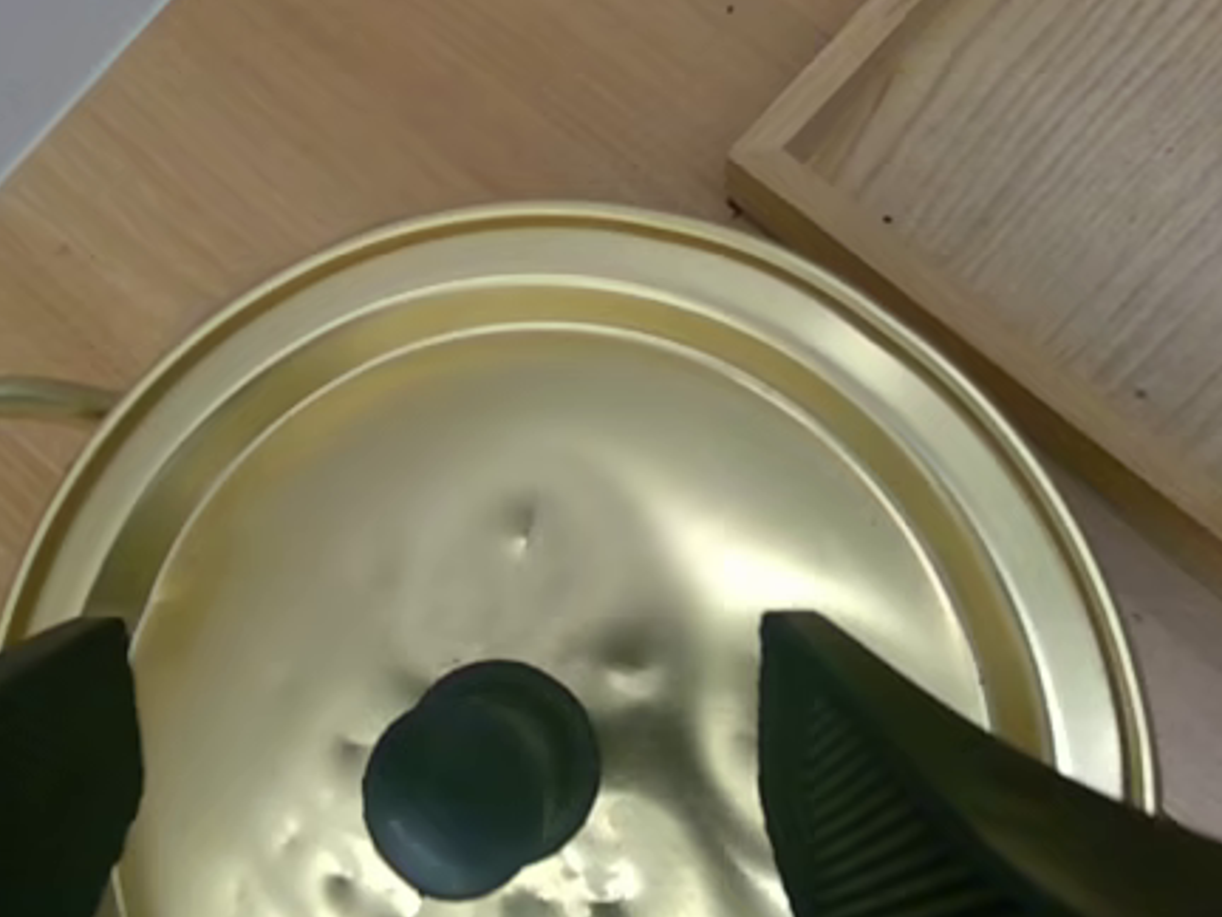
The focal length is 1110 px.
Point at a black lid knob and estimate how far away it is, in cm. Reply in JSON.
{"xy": [482, 776], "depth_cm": 13.1}
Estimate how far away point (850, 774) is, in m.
0.090
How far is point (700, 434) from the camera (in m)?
0.166
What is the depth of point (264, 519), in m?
0.176
